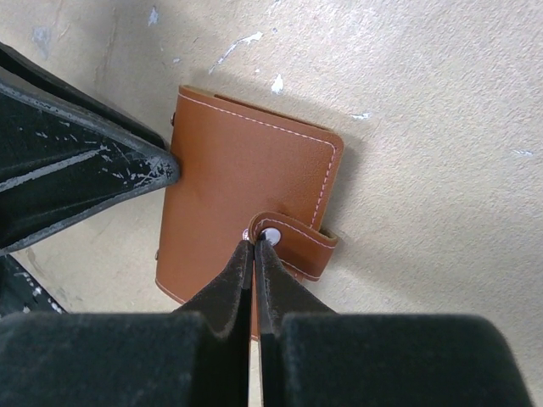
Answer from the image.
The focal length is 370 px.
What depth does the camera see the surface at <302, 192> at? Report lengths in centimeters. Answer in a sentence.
The camera sees the surface at <302, 192> at a depth of 14.6 centimeters.

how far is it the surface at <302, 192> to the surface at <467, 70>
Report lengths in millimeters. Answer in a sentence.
A straight line from the surface at <302, 192> to the surface at <467, 70> would be 69 millimeters long.

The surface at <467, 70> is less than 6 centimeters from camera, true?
nope

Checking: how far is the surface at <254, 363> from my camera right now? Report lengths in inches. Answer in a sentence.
From the lens, the surface at <254, 363> is about 2.5 inches away.

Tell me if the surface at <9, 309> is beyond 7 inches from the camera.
yep

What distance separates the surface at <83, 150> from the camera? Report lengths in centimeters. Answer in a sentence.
From the lens, the surface at <83, 150> is about 13.8 centimeters away.

